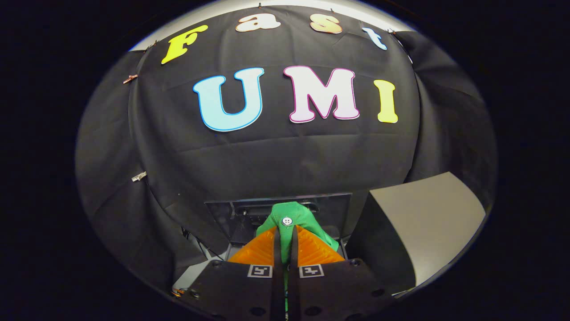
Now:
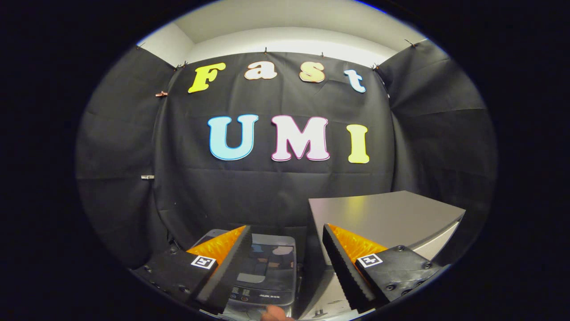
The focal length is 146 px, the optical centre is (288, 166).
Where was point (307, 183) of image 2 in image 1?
[335, 146]
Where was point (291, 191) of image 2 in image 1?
[317, 159]
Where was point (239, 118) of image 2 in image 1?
[237, 75]
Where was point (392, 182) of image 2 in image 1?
[416, 145]
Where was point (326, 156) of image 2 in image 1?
[355, 114]
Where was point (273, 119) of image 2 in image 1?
[286, 71]
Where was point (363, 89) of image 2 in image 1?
[385, 47]
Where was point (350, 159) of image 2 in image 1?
[379, 118]
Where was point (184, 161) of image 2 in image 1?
[174, 144]
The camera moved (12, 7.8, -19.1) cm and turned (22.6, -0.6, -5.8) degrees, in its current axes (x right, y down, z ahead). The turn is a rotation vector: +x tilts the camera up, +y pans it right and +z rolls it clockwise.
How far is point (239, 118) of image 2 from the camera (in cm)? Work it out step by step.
In image 1: (237, 75)
Lens distortion: too large to triangulate
Depth by eye ≈ 79.6 cm
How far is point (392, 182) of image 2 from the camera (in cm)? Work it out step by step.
In image 1: (416, 145)
Lens distortion: too large to triangulate
Depth by eye ≈ 88.0 cm
